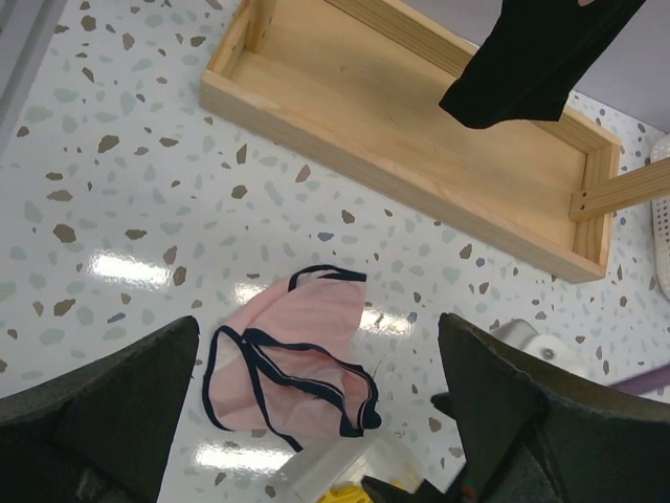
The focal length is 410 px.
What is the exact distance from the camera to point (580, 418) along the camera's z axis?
6.4 cm

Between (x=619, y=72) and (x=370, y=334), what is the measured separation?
0.586 m

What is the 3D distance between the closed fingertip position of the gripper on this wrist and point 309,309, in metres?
0.294

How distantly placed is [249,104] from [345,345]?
28.0 cm

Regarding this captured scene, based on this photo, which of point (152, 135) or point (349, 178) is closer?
point (152, 135)

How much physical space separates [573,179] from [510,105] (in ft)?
1.105

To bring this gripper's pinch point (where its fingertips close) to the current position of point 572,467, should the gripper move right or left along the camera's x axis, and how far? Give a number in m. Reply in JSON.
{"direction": "right", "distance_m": 0.046}

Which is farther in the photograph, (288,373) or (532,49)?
(288,373)

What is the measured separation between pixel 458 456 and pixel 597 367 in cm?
26.6

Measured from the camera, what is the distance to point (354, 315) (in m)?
0.472

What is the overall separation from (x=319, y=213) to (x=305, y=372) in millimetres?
188

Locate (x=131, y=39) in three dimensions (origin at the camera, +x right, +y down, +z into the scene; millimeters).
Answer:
(-234, -240, 449)

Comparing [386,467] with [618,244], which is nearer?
[386,467]

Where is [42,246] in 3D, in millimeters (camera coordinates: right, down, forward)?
(-284, -8, 383)

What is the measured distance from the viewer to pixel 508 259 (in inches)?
22.45

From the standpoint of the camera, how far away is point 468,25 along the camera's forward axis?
0.606 m

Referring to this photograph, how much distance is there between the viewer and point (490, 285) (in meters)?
0.551

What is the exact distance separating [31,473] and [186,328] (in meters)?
0.072

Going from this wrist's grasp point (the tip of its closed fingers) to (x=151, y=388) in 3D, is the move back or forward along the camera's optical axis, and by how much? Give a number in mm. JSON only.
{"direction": "back", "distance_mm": 38}

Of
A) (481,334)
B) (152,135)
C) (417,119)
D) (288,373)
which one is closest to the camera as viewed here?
(481,334)

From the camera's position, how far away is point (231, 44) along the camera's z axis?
43.2 cm

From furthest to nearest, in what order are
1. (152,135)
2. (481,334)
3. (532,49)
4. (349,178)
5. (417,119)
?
(417,119) → (349,178) → (152,135) → (532,49) → (481,334)

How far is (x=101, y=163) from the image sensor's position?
1.359 ft

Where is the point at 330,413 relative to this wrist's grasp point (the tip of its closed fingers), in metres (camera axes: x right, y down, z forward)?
(-0.002, 0.114, 0.208)

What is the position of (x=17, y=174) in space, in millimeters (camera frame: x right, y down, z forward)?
(-311, -77, 387)

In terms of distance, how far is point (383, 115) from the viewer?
539mm

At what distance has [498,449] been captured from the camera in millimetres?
96
